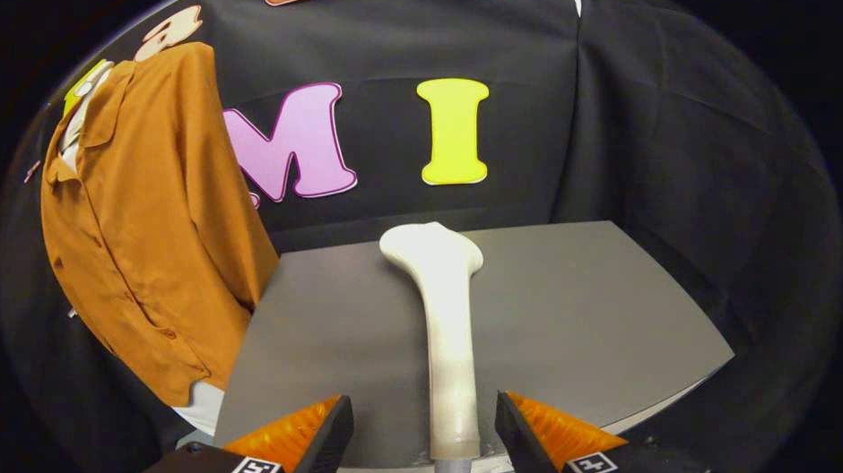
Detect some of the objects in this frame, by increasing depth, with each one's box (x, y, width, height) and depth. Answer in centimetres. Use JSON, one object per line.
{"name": "pink letter M", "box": [223, 82, 134, 120], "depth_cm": 54.8}
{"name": "yellow letter I", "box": [417, 78, 72, 107], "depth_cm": 57.0}

